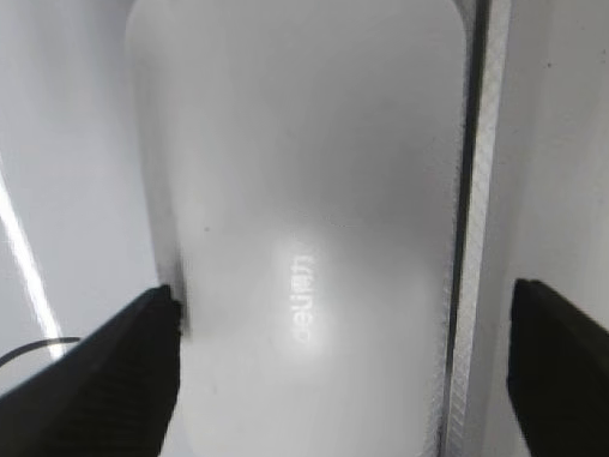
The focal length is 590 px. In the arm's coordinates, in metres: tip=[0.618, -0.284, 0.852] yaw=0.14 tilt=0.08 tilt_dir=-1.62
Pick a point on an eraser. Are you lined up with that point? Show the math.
Eraser: at (305, 223)
Spot straight below the gripper: (343, 294)
Gap right in the picture ≈ -0.009 m
Gap up in the picture ≈ 0.018 m
Picture right, in the arm's axes = (cos(yaw), sin(yaw)) = (cos(0.14), sin(0.14)) = (0.990, 0.140)
Picture up, in the arm's axes = (-sin(yaw), cos(yaw)) = (-0.140, 0.990)
Move = gap right × picture right + gap up × picture up = -0.009 × (0.990, 0.140) + 0.018 × (-0.140, 0.990) = (-0.011, 0.017) m
Target = tip + move = (0.618, -0.284) + (-0.011, 0.017) = (0.607, -0.267) m
Length of the move = √((-0.011)² + 0.017²) = 0.02025 m
Lined up (within 0.02 m)? 0.02025 ≥ 0.02, so no
